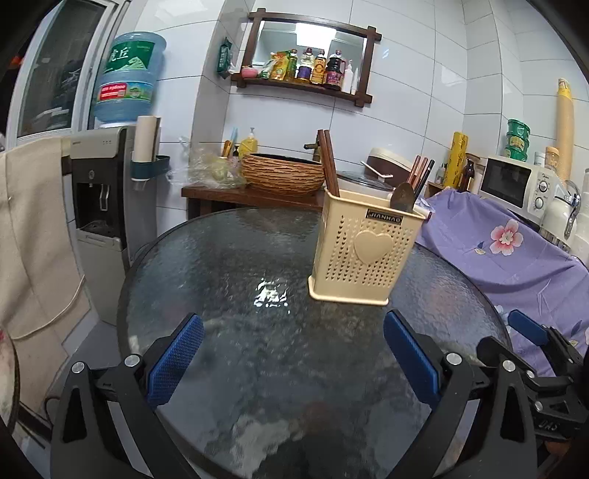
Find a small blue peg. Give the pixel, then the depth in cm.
no small blue peg in this image
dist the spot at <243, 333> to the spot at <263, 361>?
4.7 cm
